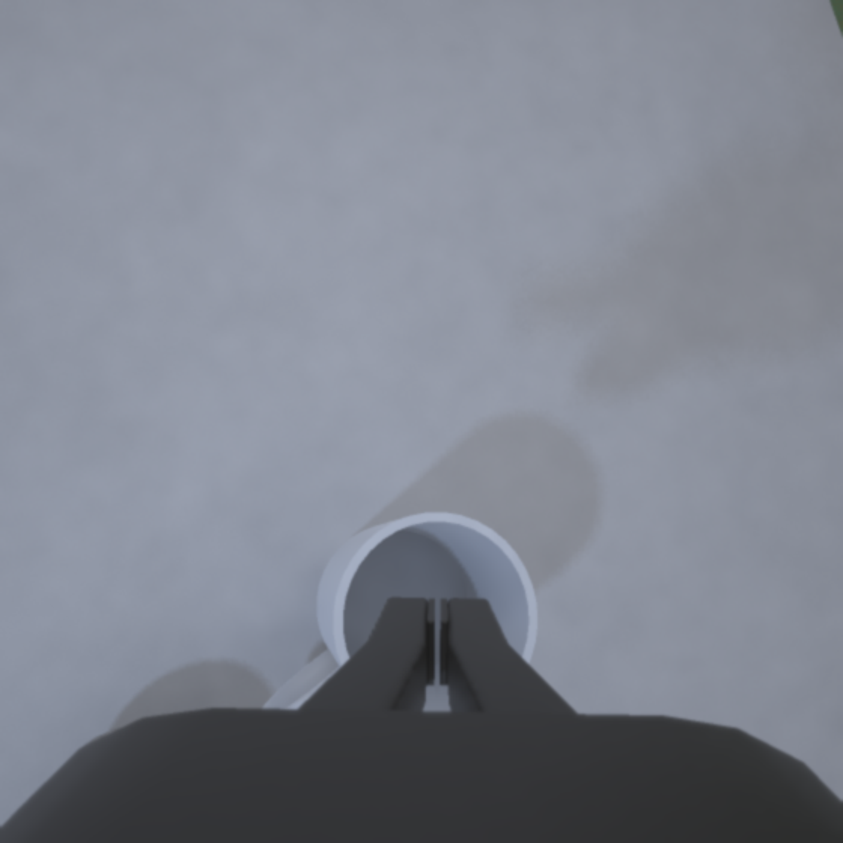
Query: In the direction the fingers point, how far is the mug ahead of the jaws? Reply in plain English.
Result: Depth-wise, along the approach, the mug lies in front of the fingers by 14.2 cm.
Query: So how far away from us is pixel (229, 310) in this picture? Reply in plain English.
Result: In this image, the depth of pixel (229, 310) is roughly 30.8 cm.
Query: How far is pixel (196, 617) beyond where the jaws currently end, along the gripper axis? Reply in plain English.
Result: For the fingertips to be even with pixel (196, 617), the arm must advance 12.2 cm.
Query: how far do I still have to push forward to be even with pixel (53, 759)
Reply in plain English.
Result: The approach-axis offset between the TCP and pixel (53, 759) is 9.8 cm.
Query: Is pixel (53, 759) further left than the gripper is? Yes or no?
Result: Yes.
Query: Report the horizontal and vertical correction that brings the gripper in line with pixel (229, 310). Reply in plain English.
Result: Aligning the claw with pixel (229, 310) in the gripper frame takes 9.2 cm to the left and 8.6 cm up.
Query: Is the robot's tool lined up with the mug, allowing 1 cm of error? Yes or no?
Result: No.
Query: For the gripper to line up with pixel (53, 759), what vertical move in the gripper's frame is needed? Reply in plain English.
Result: To bring the jaws onto pixel (53, 759) vertically in the wrist view, the gripper should travel 8.7 cm down.
